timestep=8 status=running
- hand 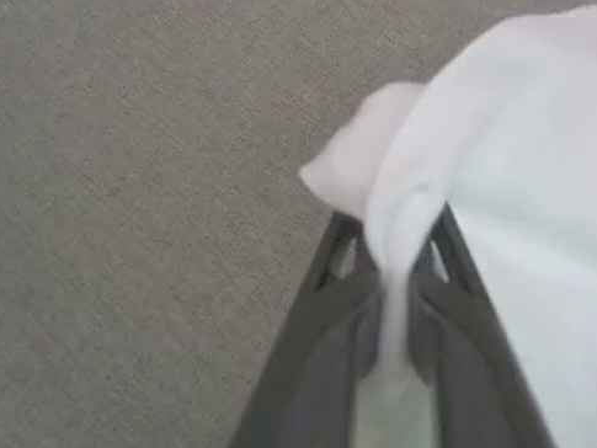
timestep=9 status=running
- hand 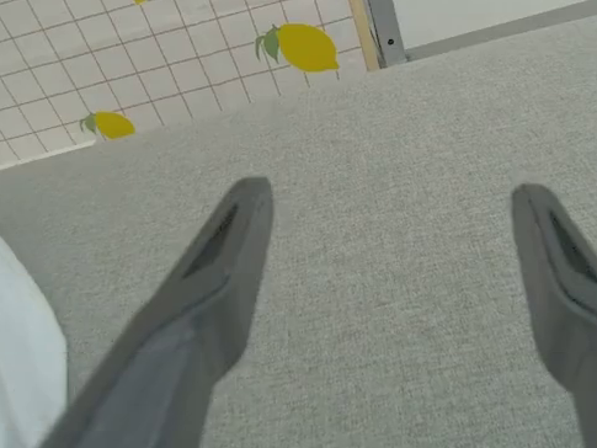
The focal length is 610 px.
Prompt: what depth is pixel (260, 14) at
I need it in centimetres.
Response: 86.2

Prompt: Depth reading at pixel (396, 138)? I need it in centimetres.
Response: 32.7

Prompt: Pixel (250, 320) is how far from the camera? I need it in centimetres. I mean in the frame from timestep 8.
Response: 21.5

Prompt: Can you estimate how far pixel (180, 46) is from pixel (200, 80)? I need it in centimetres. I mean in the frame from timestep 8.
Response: 2.1

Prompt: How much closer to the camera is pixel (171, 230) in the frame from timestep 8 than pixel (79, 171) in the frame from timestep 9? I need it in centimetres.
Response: 18.3

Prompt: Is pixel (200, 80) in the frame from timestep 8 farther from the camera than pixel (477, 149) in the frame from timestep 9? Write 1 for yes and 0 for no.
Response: 0

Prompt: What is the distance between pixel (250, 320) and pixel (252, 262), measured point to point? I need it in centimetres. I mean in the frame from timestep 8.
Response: 2.0

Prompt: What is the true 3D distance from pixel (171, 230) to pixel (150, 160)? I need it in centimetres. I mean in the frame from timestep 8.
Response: 3.1

